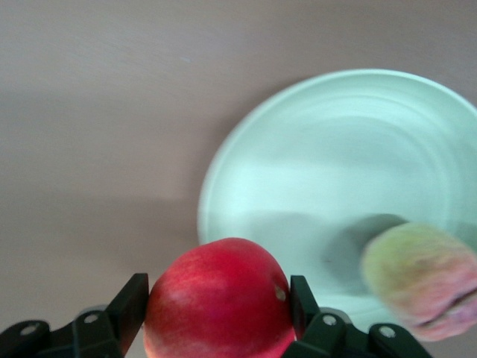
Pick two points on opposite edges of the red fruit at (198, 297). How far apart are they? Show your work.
Real span ≈ 6.6 cm
Endpoints: (149, 297), (288, 297)
Apparent span = 288 − 149 = 139 px
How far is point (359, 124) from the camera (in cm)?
21.6
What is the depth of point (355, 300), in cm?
25.8
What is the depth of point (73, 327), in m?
0.105
